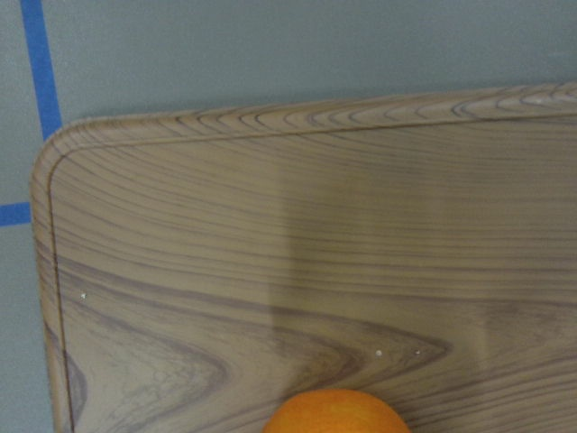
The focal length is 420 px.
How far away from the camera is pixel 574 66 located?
0.177m

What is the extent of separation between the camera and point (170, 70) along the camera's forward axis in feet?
0.616

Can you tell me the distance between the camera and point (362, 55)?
182 millimetres

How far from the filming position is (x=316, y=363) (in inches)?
7.30

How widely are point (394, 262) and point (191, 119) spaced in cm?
10.7

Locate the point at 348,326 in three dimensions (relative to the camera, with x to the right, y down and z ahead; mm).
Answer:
(26, 47, 184)

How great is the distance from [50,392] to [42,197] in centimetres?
9.1

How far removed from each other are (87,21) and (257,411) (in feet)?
0.631

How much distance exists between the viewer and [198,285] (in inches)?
7.32

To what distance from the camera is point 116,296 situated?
0.188 meters

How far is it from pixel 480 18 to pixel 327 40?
0.214ft

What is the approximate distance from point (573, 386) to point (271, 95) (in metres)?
0.182

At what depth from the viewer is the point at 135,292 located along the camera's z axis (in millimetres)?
188

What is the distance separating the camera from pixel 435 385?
0.601 feet

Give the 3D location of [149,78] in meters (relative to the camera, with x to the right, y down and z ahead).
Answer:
(-0.063, -0.063, 0.189)

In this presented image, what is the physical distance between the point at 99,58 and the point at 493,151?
17.7cm

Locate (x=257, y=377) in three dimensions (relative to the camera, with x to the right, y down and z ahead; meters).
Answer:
(-0.014, 0.071, 0.187)

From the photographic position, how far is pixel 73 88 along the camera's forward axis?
0.191 m
